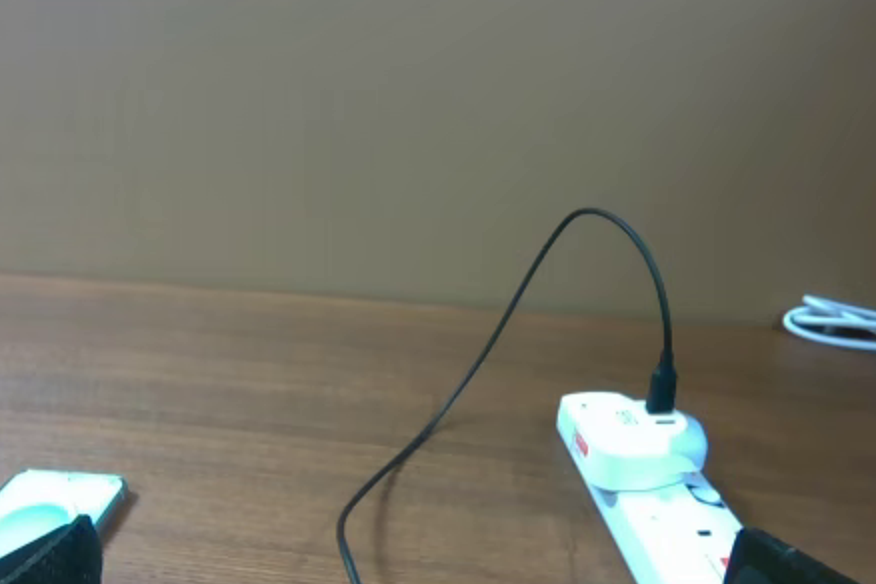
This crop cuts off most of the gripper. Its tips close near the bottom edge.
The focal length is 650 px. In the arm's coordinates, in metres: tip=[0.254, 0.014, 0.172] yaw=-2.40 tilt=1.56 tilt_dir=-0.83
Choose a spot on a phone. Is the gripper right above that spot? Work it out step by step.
Phone: pixel (45, 499)
Where the gripper would land: below the picture
Gap right in the picture ≈ -0.198 m
Gap up in the picture ≈ 0.207 m
Picture right, in the arm's axes = (cos(yaw), sin(yaw)) = (cos(-2.40), sin(-2.40)) = (-0.737, -0.675)
Picture up, in the arm's axes = (-sin(yaw), cos(yaw)) = (0.675, -0.737)
Move = gap right × picture right + gap up × picture up = -0.198 × (-0.737, -0.675) + 0.207 × (0.675, -0.737) = (0.286, -0.019) m
New position = tip + move = (0.254, 0.014) + (0.286, -0.019) = (0.540, -0.005) m
Distance to move = √(0.286² + (-0.019)²) = 0.287 m
Lined up (within 0.02 m)? 0.287 ≥ 0.02, so no
